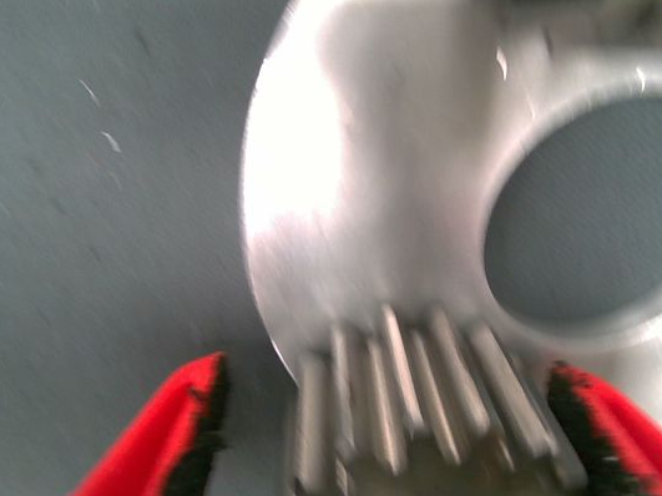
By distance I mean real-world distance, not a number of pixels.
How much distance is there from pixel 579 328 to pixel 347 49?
7.7 centimetres

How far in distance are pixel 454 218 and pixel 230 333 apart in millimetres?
52

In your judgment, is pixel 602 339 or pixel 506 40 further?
pixel 602 339

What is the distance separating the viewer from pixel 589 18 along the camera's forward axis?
0.262 ft

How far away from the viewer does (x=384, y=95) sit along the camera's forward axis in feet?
0.27

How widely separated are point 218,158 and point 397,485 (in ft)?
0.21

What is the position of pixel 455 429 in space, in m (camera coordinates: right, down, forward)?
(0.019, 0.028, 0.072)

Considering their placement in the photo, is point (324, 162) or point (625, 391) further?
point (625, 391)

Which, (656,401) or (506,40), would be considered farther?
(656,401)

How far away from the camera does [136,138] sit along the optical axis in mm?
88

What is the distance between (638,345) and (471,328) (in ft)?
0.13

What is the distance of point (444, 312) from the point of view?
9.7cm

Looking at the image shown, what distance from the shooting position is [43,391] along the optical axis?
0.11 meters

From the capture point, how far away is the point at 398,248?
0.09m

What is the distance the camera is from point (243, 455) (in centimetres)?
11.9

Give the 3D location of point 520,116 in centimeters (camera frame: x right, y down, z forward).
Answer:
(3.4, -2.3, 8.7)

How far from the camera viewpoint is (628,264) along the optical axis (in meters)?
0.10

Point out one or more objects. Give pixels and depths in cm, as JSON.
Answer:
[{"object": "larger gear", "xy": [420, 419], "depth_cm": 7.3}, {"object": "plate", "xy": [372, 183], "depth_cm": 8.8}]
